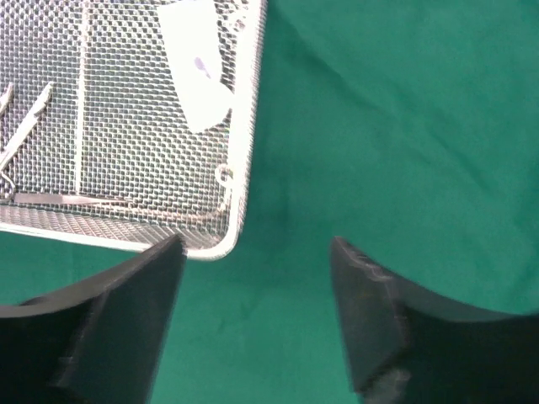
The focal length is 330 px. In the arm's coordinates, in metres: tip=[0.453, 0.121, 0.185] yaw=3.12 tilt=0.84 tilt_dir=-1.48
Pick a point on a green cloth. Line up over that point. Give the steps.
Green cloth: at (397, 142)
Going straight down, the gripper lands at: (284, 215)
Error right in the picture ≈ 0.102 m
Error up in the picture ≈ 0.067 m
Picture right, in the arm's axes = (cos(yaw), sin(yaw)) = (cos(3.12), sin(3.12)) = (-1.000, 0.022)
Picture up, in the arm's axes = (-sin(yaw), cos(yaw)) = (-0.022, -1.000)
Move = error right × picture right + error up × picture up = 0.102 × (-1.000, 0.022) + 0.067 × (-0.022, -1.000) = (-0.103, -0.065) m
Goal = tip + move = (0.453, 0.121) + (-0.103, -0.065) = (0.350, 0.056) m
Length of the move = √((-0.103)² + (-0.065)²) = 0.122 m
Lined up before moving (within 0.02 m)? 0.122 ≥ 0.02, so no
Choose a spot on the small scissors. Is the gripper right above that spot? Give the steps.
Small scissors: at (30, 119)
Going straight down, the gripper lands at: (284, 215)
Error right in the picture ≈ -0.253 m
Error up in the picture ≈ 0.093 m
Picture right, in the arm's axes = (cos(yaw), sin(yaw)) = (cos(3.12), sin(3.12)) = (-1.000, 0.022)
Picture up, in the arm's axes = (-sin(yaw), cos(yaw)) = (-0.022, -1.000)
Move = error right × picture right + error up × picture up = -0.253 × (-1.000, 0.022) + 0.093 × (-0.022, -1.000) = (0.251, -0.099) m
Goal = tip + move = (0.453, 0.121) + (0.251, -0.099) = (0.704, 0.022) m
Length of the move = √(0.251² + (-0.099)²) = 0.270 m
Lined up (within 0.02 m)? 0.270 ≥ 0.02, so no
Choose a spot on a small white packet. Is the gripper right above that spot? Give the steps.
Small white packet: at (188, 21)
Going straight down, the gripper lands at: (284, 215)
Error right in the picture ≈ -0.089 m
Error up in the picture ≈ 0.178 m
Picture right, in the arm's axes = (cos(yaw), sin(yaw)) = (cos(3.12), sin(3.12)) = (-1.000, 0.022)
Picture up, in the arm's axes = (-sin(yaw), cos(yaw)) = (-0.022, -1.000)
Move = error right × picture right + error up × picture up = -0.089 × (-1.000, 0.022) + 0.178 × (-0.022, -1.000) = (0.085, -0.180) m
Goal = tip + move = (0.453, 0.121) + (0.085, -0.180) = (0.538, -0.059) m
Length of the move = √(0.085² + (-0.180)²) = 0.199 m
Lined up (within 0.02 m)? 0.199 ≥ 0.02, so no
